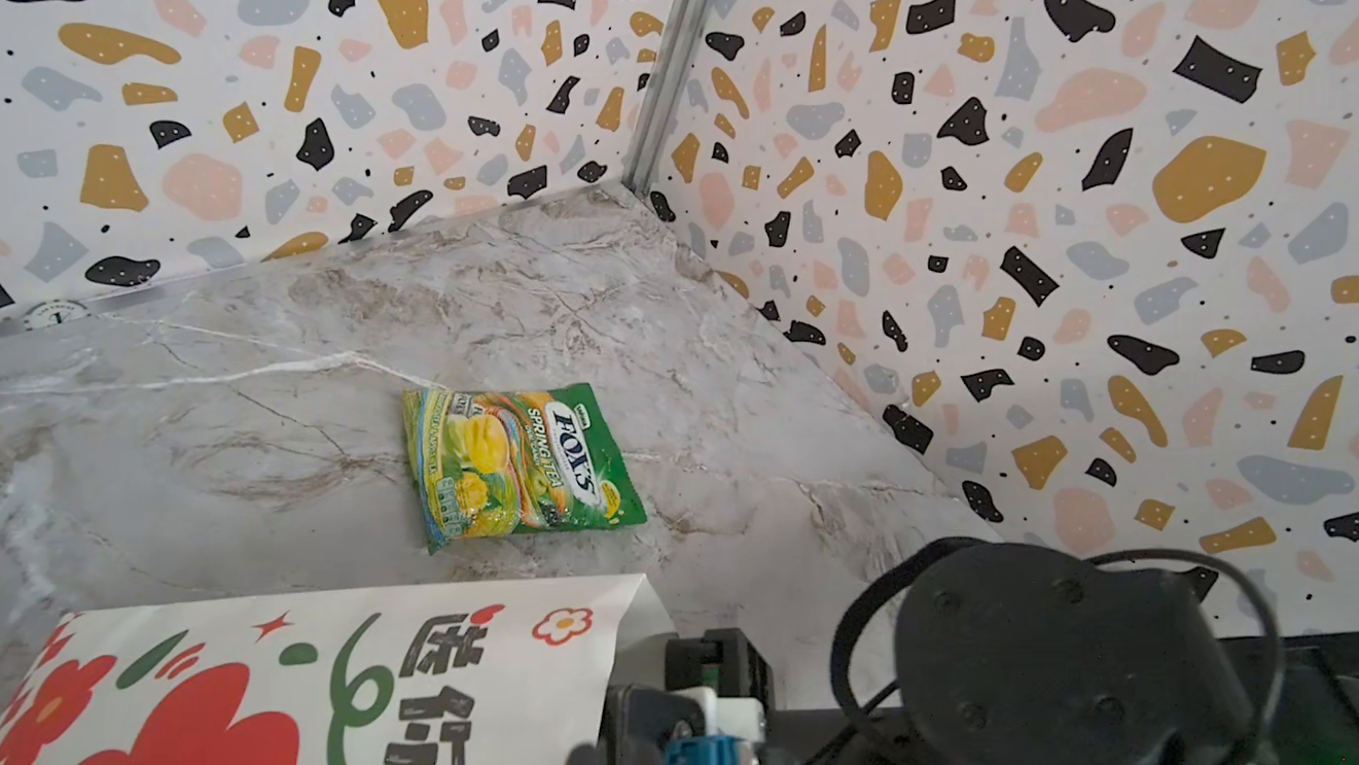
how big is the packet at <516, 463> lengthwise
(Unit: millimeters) 165 mm
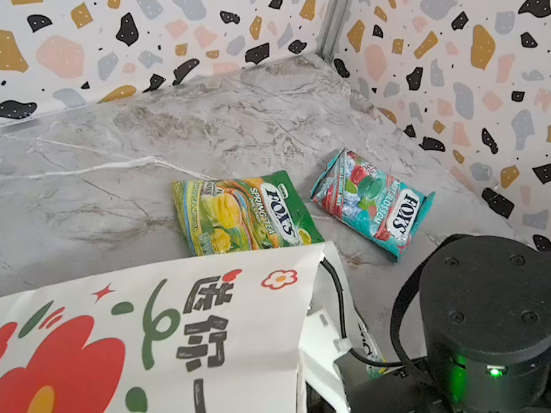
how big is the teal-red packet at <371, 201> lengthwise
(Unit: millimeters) 144 mm
